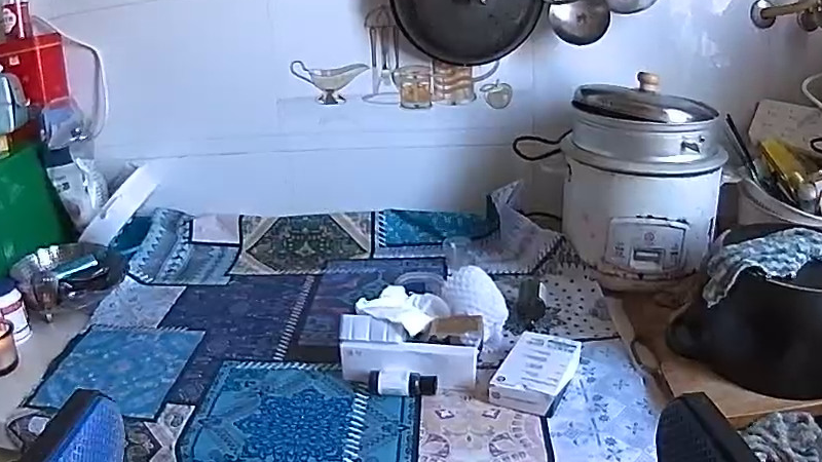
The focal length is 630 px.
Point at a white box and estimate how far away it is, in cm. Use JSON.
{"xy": [537, 370], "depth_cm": 66.7}
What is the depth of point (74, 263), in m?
0.922
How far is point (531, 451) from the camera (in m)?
0.589
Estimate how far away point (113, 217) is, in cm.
96.0
